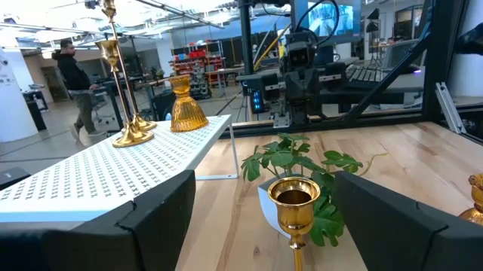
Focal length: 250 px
1. Suppose the stemmed holder at (x=141, y=123) gets nudged to the left in the picture; would it end up more centred?
no
2. Would the stemmed holder at (x=141, y=123) be left of centre in a horizontally flipped copy of this image?
no
3. To set a cup down as far from the brass candle stick holder at (x=134, y=136) as possible, which side of the image should it go on, right or left?
right
